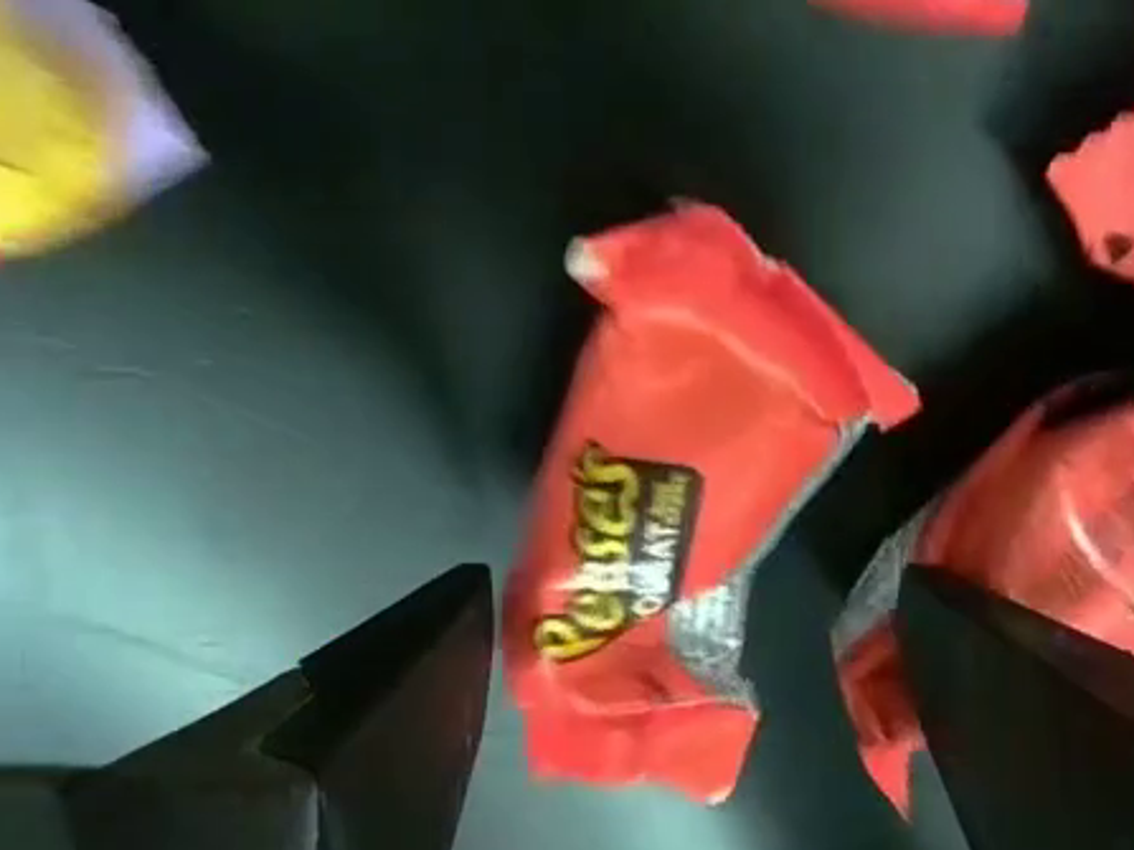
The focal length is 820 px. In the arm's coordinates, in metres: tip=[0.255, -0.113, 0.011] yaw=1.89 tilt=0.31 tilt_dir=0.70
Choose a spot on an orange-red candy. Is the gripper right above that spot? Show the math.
Orange-red candy: at (668, 572)
Spot straight below the gripper: (693, 600)
Offset right in the picture ≈ -0.005 m
Offset up in the picture ≈ 0.011 m
Picture right, in the arm's axes = (cos(yaw), sin(yaw)) = (cos(1.89), sin(1.89)) = (-0.314, 0.949)
Picture up, in the arm's axes = (-sin(yaw), cos(yaw)) = (-0.949, -0.314)
Move = offset right × picture right + offset up × picture up = -0.005 × (-0.314, 0.949) + 0.011 × (-0.949, -0.314) = (-0.009, -0.008) m
Goal = tip + move = (0.255, -0.113) + (-0.009, -0.008) = (0.246, -0.121) m
Length of the move = √((-0.009)² + (-0.008)²) = 0.012 m
Lined up (within 0.02 m)? 0.012 < 0.02, so yes
